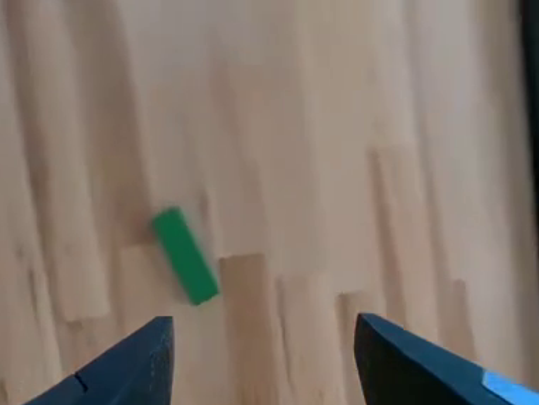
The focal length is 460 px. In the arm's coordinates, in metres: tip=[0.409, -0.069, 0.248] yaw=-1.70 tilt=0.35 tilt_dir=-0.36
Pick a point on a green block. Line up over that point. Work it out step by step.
Green block: pixel (194, 273)
Going straight down, the gripper lands at: (214, 273)
Gap right in the picture ~ -0.015 m
Gap up in the picture ~ 0.001 m
Picture right, in the arm's axes = (cos(yaw), sin(yaw)) = (cos(-1.70), sin(-1.70)) = (-0.129, -0.992)
Picture up, in the arm's axes = (-sin(yaw), cos(yaw)) = (0.992, -0.129)
Move = gap right * picture right + gap up * picture up = -0.015 * (-0.129, -0.992) + 0.001 * (0.992, -0.129) = (0.003, 0.015) m
Goal = tip + move = (0.409, -0.069) + (0.003, 0.015) = (0.412, -0.054) m
Length of the move = sqrt(0.003**2 + 0.015**2) = 0.015 m
Already lined up (within 0.02 m)? 0.015 < 0.02, so yes
